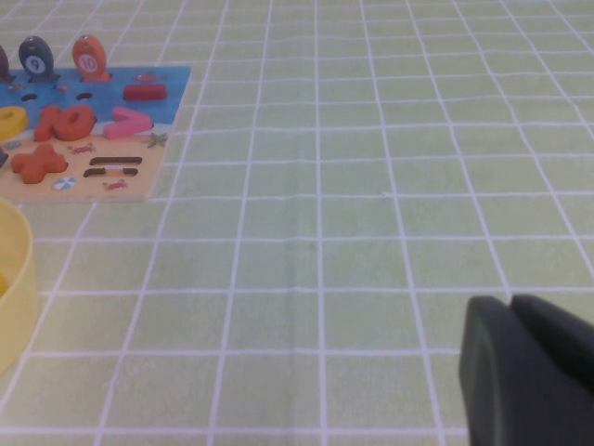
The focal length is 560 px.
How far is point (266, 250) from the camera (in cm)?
32.3
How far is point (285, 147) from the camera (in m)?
0.403
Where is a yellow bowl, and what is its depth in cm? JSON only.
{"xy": [19, 301], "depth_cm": 25.4}
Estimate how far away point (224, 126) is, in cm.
42.7
